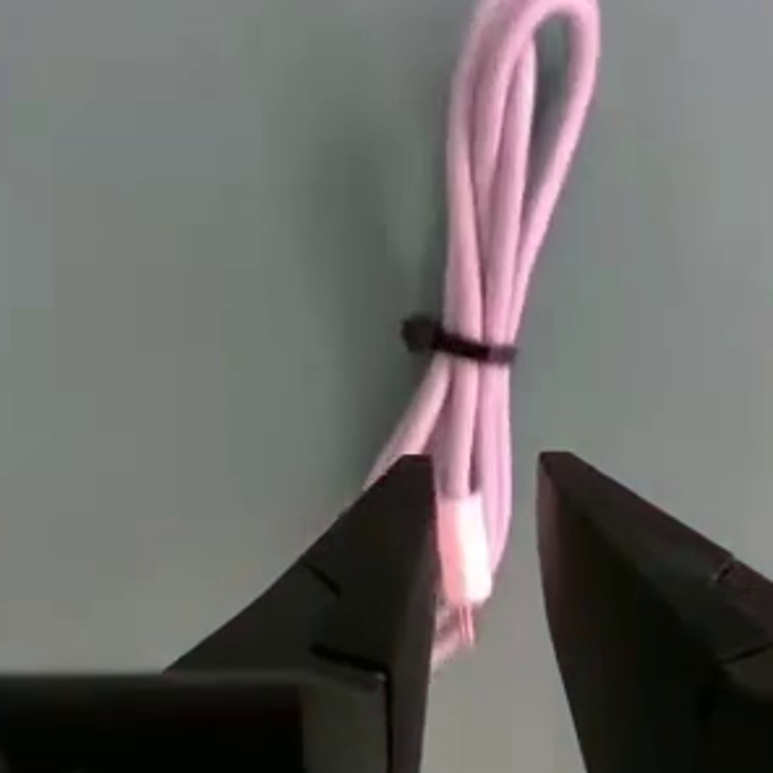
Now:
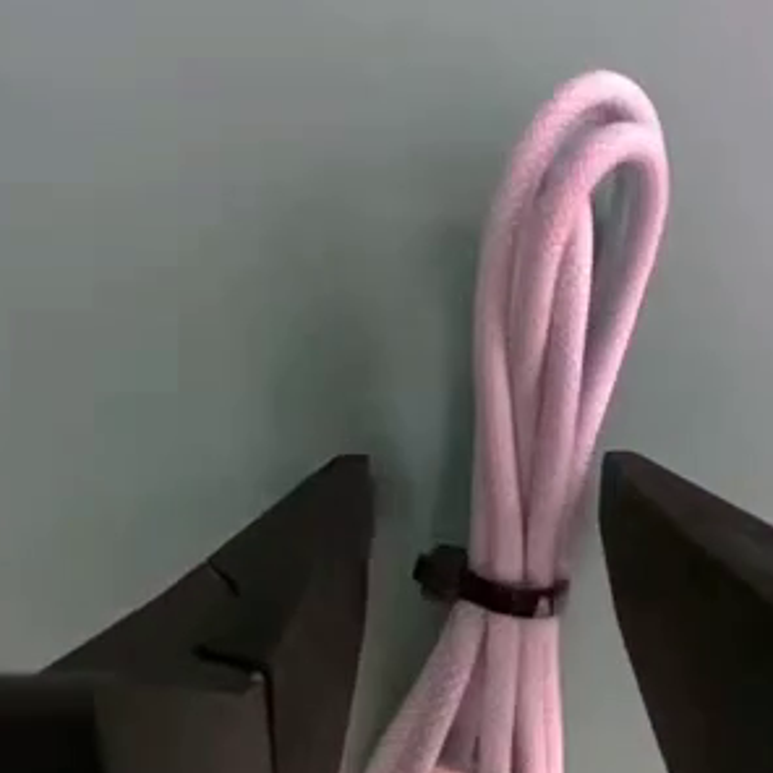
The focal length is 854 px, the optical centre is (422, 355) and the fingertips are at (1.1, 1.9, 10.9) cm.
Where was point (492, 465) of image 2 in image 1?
[460, 247]
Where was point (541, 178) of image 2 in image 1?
[495, 22]
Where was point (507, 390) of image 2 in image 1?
[470, 184]
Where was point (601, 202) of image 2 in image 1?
[548, 53]
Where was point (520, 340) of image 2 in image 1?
[479, 146]
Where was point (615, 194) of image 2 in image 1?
[561, 51]
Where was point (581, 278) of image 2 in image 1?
[525, 99]
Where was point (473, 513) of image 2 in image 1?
[446, 286]
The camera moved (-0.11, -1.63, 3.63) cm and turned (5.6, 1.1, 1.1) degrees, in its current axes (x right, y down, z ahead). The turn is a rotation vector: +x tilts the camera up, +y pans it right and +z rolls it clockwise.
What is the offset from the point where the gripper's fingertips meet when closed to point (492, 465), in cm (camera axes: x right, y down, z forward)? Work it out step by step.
In image 1: (460, 247)
Lens distortion: small
Without the rotation = (460, 247) rotated by (-5.6, -1.1, -1.1) degrees = (442, 331)
Disparity in y = 331 − 465 = -134 px
Pixels from centre = 331 − 355 = -24 px
Depth = (focal length × move down − pixels from centre × move ahead) ÷ disparity = (854 × (-1.63) − (-24) × 3.63) ÷ (-134) = (-1392.02 − (-87.12)) ÷ (-134) = -1304.9 ÷ (-134) = 9.7 cm
Right of the camera = (x − centre x) × depth ÷ focal length = (492 − 422) × 9.7 ÷ 854 = 0.8 cm
Down from the camera = (y − centre y) × depth ÷ focal length = (465 − 355) × 9.7 ÷ 854 = 1.2 cm
Offset = (right, down, depth) − fingertips = (0.8, 1.2, 9.7) − (1.1, 1.9, 10.9) = (-0.3, -0.7, -1.2) cm
Between the fingers? yes
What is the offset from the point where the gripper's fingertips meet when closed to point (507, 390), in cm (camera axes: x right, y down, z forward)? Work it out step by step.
In image 1: (470, 184)
Lens distortion: small
Without the rotation = (470, 184) rotated by (-5.6, -1.1, -1.1) degrees = (451, 269)
Disparity in y = 269 − 390 = -121 px
Pixels from centre = 269 − 355 = -86 px
Depth = (focal length × move down − pixels from centre × move ahead) ÷ disparity = (854 × (-1.63) − (-86) × 3.63) ÷ (-121) = (-1392.02 − (-312.18)) ÷ (-121) = -1079.84 ÷ (-121) = 8.9 cm
Right of the camera = (x − centre x) × depth ÷ focal length = (507 − 422) × 8.9 ÷ 854 = 0.9 cm
Down from the camera = (y − centre y) × depth ÷ focal length = (390 − 355) × 8.9 ÷ 854 = 0.4 cm
Offset = (right, down, depth) − fingertips = (0.9, 0.4, 8.9) − (1.1, 1.9, 10.9) = (-0.2, -1.5, -2.0) cm
Between the fingers? no
